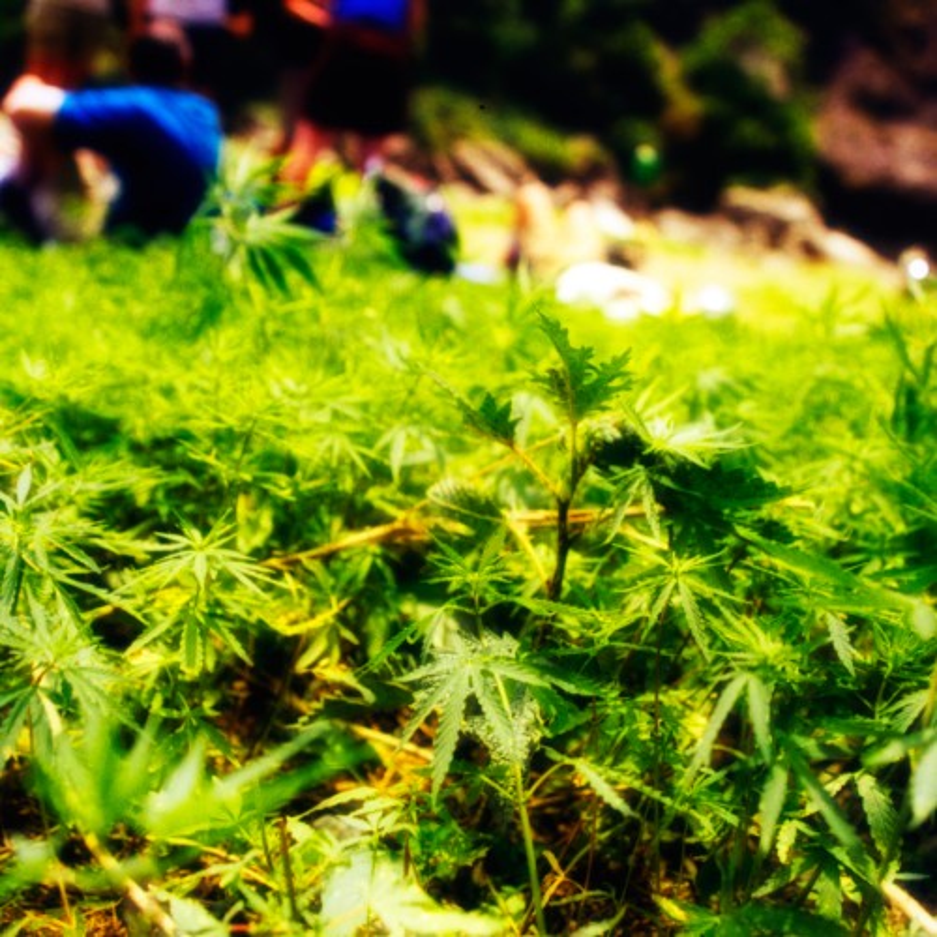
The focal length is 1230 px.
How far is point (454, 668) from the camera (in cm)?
103.6
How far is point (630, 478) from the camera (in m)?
1.066
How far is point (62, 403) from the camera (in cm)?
120.1
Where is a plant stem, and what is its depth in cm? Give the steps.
Pixel: (561, 550)
Edge pixels: (555, 600), (565, 499)
Apparent size = sqrt((565 - 555)**2 + (600 - 499)**2) = 101 px
Physical size ~ 8.9 cm
Depth = focal length * physical size / apparent size = 1230 * 8.9 / 101 = 108.4 cm
